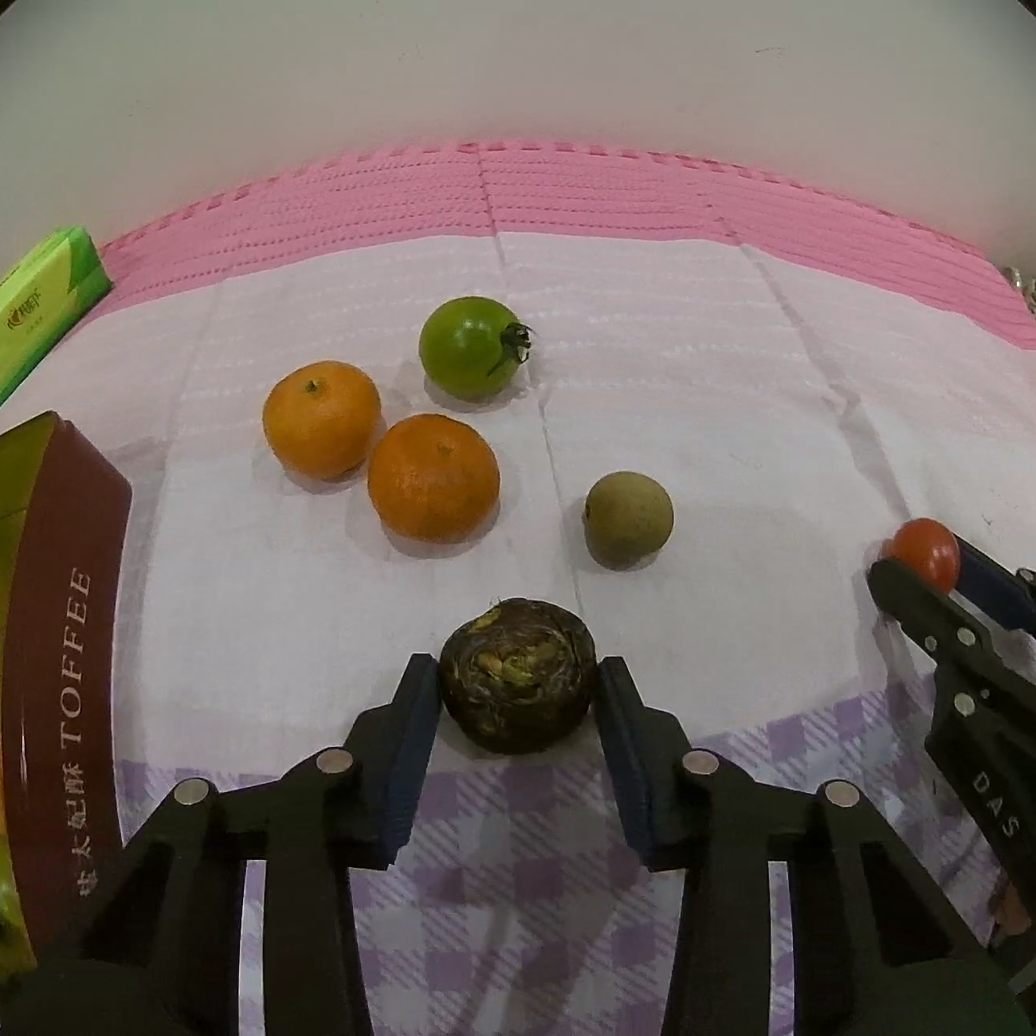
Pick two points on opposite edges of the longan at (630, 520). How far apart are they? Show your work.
Actual size ≈ 2.6 cm
Opposite edges: (582, 520), (673, 520)
Apparent size = 673 − 582 = 91 px
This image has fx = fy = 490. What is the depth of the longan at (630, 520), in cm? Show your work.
Distance = focal length × actual size / apparent size = 490 × 2.6 / 91 = 14.0 cm
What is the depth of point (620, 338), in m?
0.190
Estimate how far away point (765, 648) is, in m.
0.135
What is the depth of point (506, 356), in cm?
15.5
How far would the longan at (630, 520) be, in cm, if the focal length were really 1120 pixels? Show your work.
Distance = focal length × actual size / apparent size = 1120 × 2.6 / 91 = 32.0 cm
